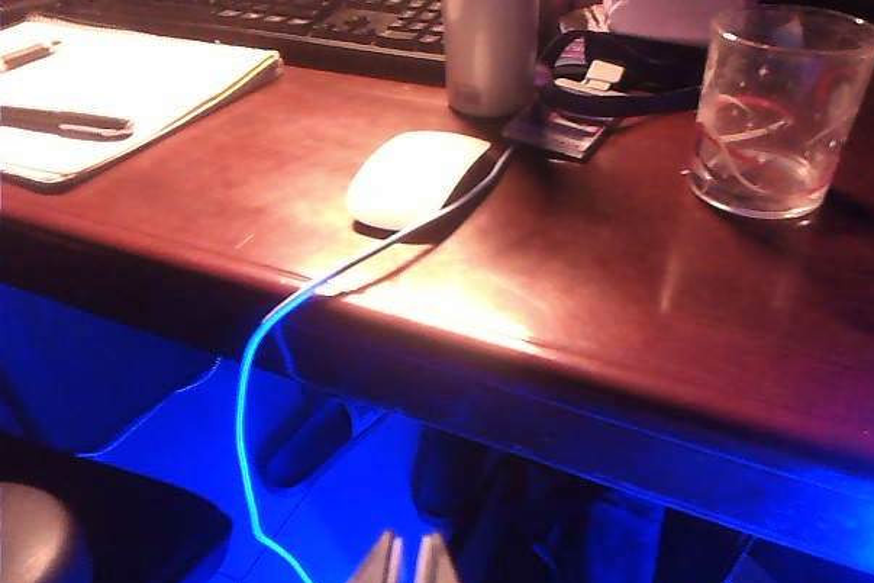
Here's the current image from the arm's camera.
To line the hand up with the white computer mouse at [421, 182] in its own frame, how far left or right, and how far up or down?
Left: 2.5 centimeters; down: 5.1 centimeters

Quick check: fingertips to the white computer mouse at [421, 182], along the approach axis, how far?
28.5 centimeters

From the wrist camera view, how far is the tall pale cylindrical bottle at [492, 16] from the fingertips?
39.5 centimeters

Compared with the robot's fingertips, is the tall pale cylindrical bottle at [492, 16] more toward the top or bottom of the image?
Top

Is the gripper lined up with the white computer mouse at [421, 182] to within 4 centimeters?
No

